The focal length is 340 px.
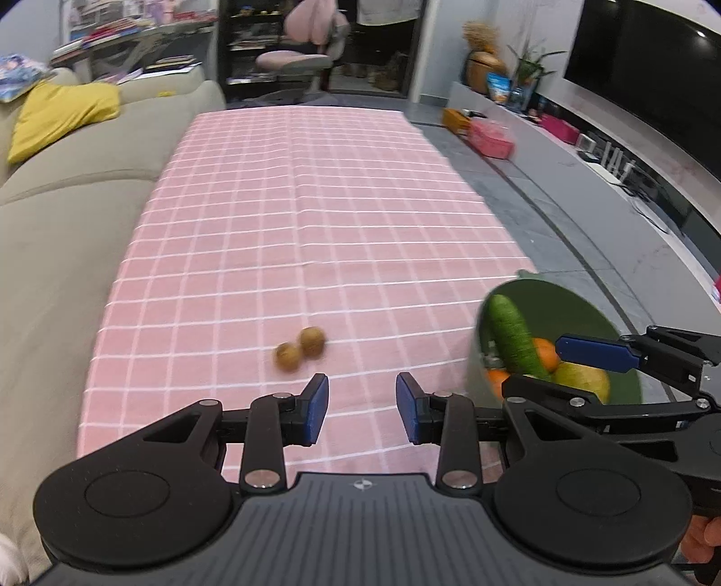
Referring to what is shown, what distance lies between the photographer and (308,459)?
253 millimetres

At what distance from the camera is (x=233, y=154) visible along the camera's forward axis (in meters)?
0.601

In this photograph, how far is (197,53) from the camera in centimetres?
180.5

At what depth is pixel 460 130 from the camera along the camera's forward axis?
2082 millimetres

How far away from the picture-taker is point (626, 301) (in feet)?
3.681

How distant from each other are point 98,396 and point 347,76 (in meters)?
4.037

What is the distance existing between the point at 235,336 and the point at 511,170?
199.8 centimetres

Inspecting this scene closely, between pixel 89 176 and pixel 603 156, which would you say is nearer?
pixel 89 176

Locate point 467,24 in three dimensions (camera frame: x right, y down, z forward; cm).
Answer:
(85.1, -225.8, 193.4)

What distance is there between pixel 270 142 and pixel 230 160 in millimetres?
114

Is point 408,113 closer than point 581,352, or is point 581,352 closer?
point 581,352

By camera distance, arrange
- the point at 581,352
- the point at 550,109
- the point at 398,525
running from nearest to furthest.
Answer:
the point at 398,525 → the point at 581,352 → the point at 550,109

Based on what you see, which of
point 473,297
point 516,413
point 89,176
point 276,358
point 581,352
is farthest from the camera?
point 89,176

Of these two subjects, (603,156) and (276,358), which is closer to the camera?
(276,358)

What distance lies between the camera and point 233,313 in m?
0.342

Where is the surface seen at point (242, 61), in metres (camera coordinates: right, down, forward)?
(-0.970, -1.936, 2.077)

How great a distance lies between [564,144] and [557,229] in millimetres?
615

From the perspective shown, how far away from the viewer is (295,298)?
0.368 metres

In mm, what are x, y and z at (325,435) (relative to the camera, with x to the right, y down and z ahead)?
(-32, 114, 269)

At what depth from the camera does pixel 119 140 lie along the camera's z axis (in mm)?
638

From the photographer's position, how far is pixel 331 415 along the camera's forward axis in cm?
28.3

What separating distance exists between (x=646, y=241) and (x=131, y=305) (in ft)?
5.616

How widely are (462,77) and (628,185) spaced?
1725 mm
